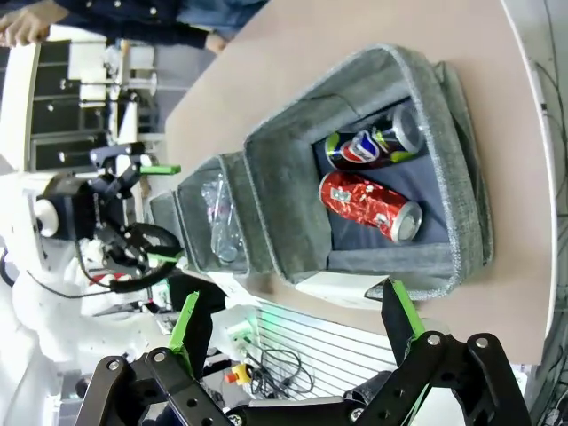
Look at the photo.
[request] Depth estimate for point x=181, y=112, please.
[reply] 102.4 cm
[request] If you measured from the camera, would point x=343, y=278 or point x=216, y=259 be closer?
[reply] point x=343, y=278
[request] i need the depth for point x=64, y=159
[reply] 446.0 cm
